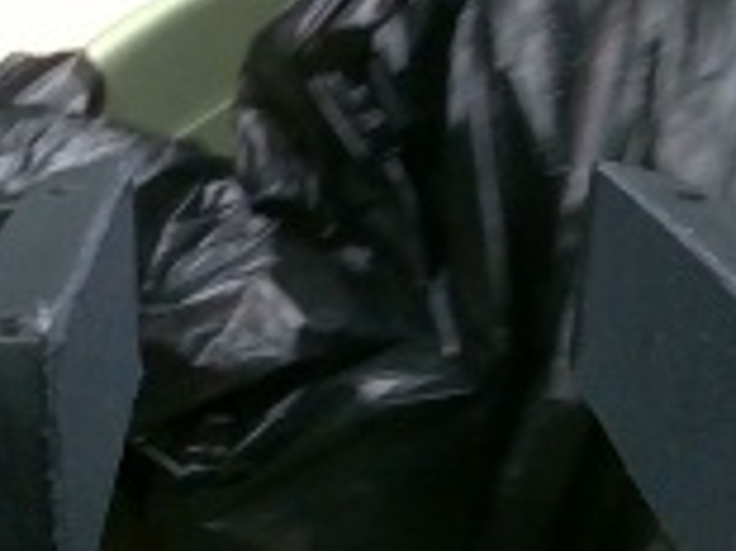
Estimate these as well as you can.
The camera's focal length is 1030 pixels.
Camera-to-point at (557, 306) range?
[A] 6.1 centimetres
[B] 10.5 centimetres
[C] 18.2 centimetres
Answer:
[B] 10.5 centimetres
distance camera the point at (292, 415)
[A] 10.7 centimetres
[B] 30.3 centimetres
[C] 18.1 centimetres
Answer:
[A] 10.7 centimetres
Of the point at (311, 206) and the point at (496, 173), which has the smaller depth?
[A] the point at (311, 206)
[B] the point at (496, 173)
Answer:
[B] the point at (496, 173)
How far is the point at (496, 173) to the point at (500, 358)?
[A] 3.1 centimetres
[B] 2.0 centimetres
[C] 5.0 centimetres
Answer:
[B] 2.0 centimetres
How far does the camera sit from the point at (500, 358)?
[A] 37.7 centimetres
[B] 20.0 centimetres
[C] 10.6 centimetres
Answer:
[C] 10.6 centimetres
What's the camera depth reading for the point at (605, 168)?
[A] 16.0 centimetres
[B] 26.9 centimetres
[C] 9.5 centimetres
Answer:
[C] 9.5 centimetres
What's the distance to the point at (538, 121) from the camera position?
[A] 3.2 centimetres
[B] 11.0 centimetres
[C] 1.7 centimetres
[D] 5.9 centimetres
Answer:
[B] 11.0 centimetres
